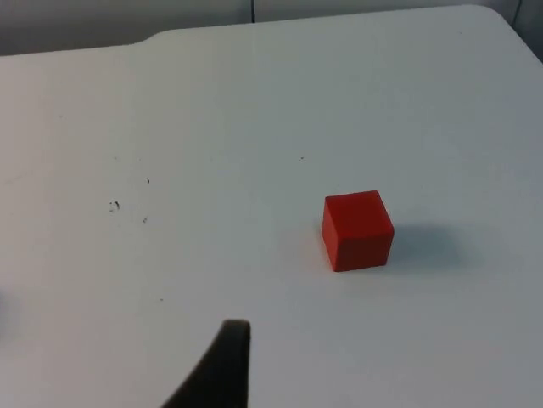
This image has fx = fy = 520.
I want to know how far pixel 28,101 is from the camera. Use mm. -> about 633 millimeters
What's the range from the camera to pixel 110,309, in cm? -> about 44.5 centimeters
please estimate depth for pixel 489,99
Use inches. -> about 24.6 inches
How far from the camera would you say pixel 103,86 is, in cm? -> about 65.2 centimeters
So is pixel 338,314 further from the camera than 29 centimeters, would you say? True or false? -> true
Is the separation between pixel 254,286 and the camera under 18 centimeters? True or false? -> false
